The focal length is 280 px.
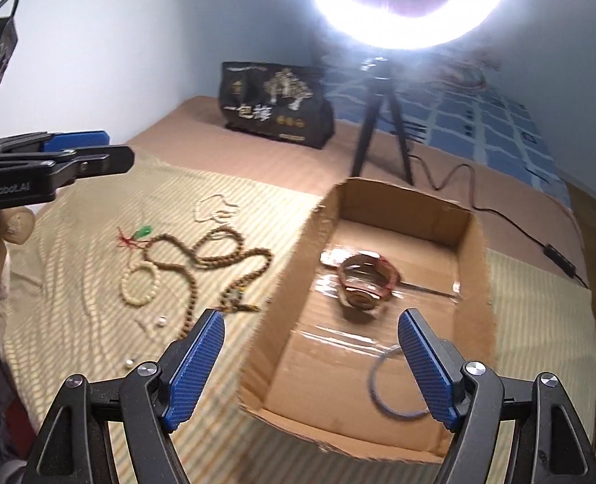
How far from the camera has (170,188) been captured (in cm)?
41.1

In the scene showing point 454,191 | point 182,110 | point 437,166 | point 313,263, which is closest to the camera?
point 313,263

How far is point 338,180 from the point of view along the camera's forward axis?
16.37 inches

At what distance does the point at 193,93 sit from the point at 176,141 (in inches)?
10.16

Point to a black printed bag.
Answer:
(276, 107)

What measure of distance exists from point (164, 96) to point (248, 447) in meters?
0.750

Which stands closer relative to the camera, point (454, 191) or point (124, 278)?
point (124, 278)

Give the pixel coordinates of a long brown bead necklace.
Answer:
(214, 263)

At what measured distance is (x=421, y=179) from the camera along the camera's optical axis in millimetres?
418

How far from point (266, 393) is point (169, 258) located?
200 millimetres

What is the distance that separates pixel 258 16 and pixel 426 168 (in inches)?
29.74

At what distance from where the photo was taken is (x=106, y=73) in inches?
16.77

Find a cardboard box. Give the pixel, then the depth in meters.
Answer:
(299,263), 0.249 meters

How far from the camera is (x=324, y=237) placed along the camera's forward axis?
11.93 inches

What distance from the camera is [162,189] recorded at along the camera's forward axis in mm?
409

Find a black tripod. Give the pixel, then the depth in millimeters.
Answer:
[366,130], 343 millimeters

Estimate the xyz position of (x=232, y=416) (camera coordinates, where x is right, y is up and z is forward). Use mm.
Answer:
(-57, -147, 199)

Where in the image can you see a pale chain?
[215,209]

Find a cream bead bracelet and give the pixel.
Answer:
(140, 286)

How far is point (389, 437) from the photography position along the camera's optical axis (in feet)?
0.574

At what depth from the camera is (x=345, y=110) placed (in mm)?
637

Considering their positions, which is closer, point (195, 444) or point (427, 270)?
point (195, 444)

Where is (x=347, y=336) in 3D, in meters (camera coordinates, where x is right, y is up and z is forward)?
(0.045, -0.087, 0.242)
